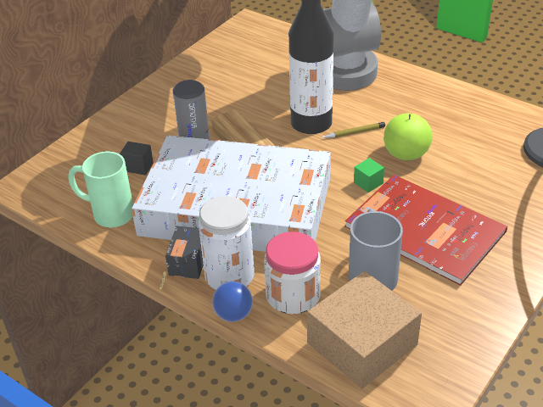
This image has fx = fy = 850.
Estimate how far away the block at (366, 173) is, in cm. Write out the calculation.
Actual span ≈ 5.3 cm
Opposite edges: (355, 166), (381, 183)
Span in the image = √((381 - 355)² + (183 - 166)²) = 31 px
Depth = focal length · actual span / span in the image = 850 · 5.3 / 31 = 145.3 cm
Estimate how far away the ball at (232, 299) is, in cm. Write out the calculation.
Actual span ≈ 5.5 cm
Opposite edges: (232, 281), (232, 321)
Span in the image = 321 - 281 = 40 px
Depth = focal length · actual span / span in the image = 850 · 5.5 / 40 = 116.9 cm
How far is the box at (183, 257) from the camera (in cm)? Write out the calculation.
Actual span ≈ 7.4 cm
Opposite edges: (182, 276), (187, 227)
Span in the image = √((187 - 182)² + (276 - 227)²) = 49 px
Depth = focal length · actual span / span in the image = 850 · 7.4 / 49 = 128.4 cm
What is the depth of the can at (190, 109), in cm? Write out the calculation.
Actual span ≈ 9.9 cm
Opposite edges: (187, 79), (193, 138)
Span in the image = √((193 - 187)² + (138 - 79)²) = 59 px
Depth = focal length · actual span / span in the image = 850 · 9.9 / 59 = 142.6 cm
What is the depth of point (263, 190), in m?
1.319
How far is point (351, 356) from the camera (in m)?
1.087
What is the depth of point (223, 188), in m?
1.325
